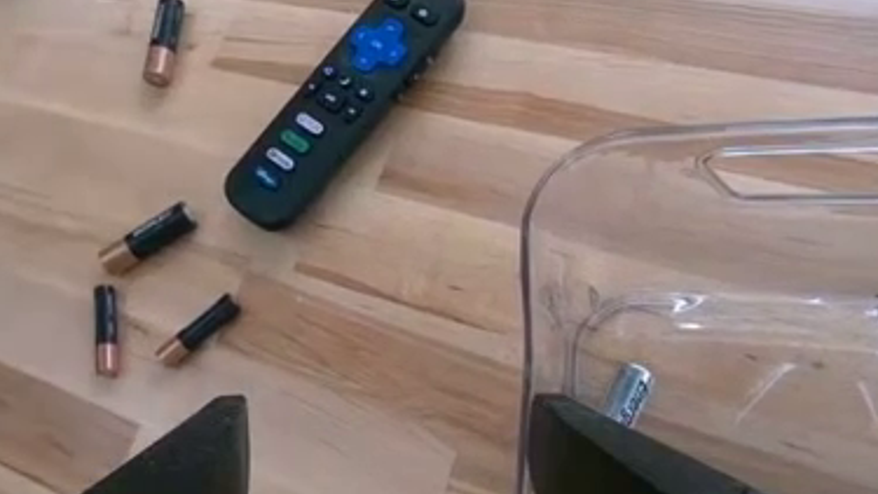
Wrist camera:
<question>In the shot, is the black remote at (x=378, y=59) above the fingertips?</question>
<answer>yes</answer>
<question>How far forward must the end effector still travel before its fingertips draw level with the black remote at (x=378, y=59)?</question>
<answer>26.2 cm</answer>
